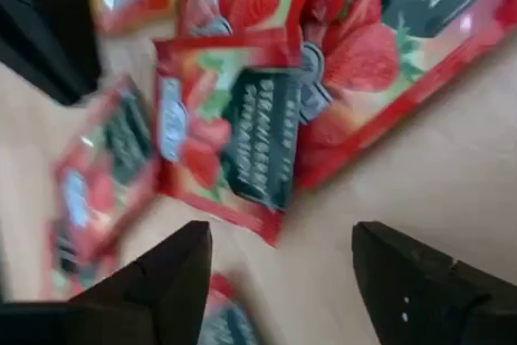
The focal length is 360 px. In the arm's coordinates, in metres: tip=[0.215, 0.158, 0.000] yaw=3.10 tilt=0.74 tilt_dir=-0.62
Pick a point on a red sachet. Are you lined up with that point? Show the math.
Red sachet: at (436, 12)
Where the gripper would land if lowered straight down: (298, 224)
Gap right in the image ~ 0.041 m
Gap up in the image ~ 0.058 m
Image right, in the arm's axes = (cos(yaw), sin(yaw)) = (cos(3.10), sin(3.10)) = (-0.999, 0.042)
Image up, in the arm's axes = (-sin(yaw), cos(yaw)) = (-0.042, -0.999)
Move = gap right * image right + gap up * image up = 0.041 * (-0.999, 0.042) + 0.058 * (-0.042, -0.999) = (-0.043, -0.056) m
New position = tip + move = (0.215, 0.158) + (-0.043, -0.056) = (0.172, 0.102) m
Distance to move = sqrt((-0.043)**2 + (-0.056)**2) = 0.071 m
Lined up (within 0.02 m)? 0.071 >= 0.02, so no
